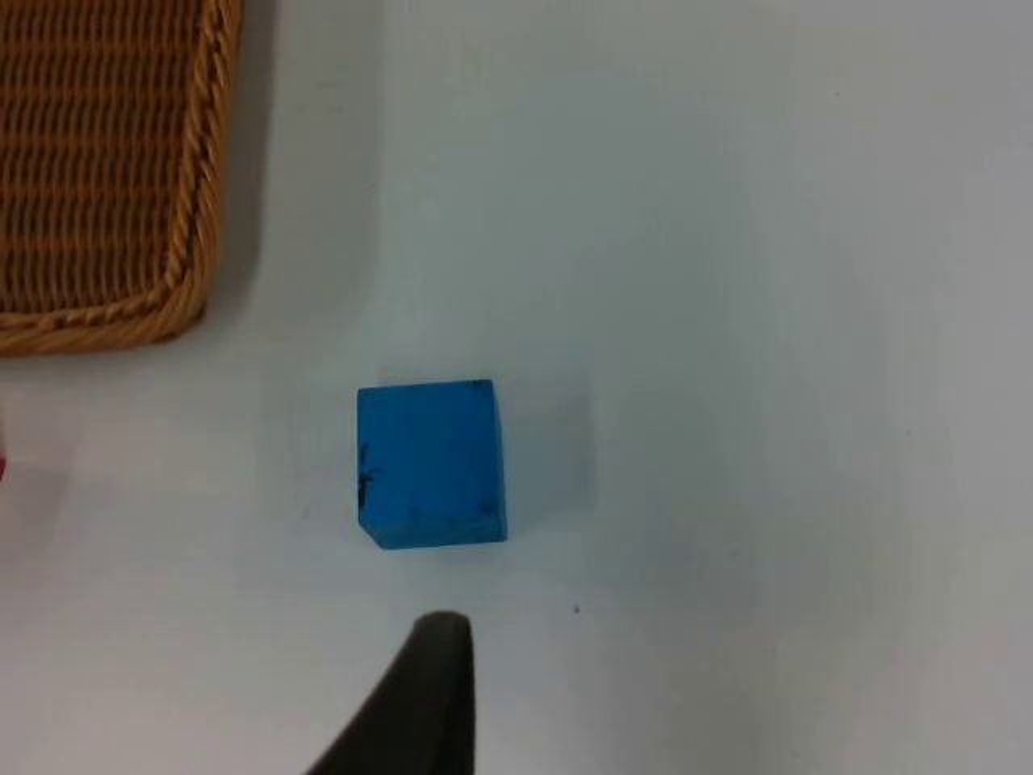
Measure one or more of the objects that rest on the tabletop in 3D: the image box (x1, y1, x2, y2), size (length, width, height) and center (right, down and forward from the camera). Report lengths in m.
1. blue cube: [357, 379, 507, 549], [0.052, 0.050, 0.049], [-0.029, 0.032, 0.366] m

